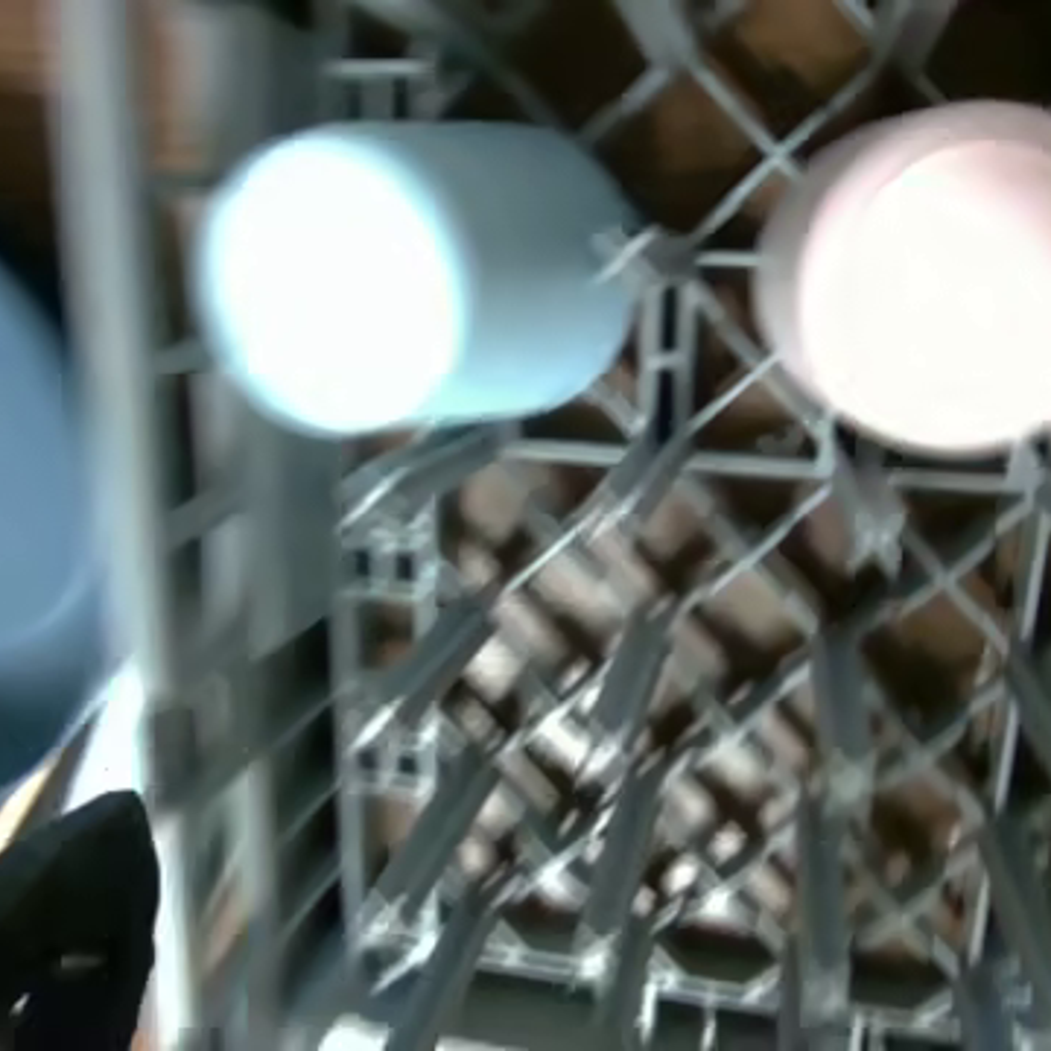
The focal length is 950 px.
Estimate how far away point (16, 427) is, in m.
0.313
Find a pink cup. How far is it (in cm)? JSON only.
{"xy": [947, 278], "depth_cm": 15.3}
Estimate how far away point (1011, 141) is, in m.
0.147
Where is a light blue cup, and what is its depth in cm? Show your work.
Pixel: (389, 278)
Edge pixels: (402, 123), (426, 423)
Size in the image = √((426 - 402)² + (423 - 123)²) = 301 px
Actual size ≈ 5.8 cm
Depth = focal length × actual size / size in the image = 950 × 5.8 / 301 = 18.3 cm
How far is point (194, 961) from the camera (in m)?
0.241
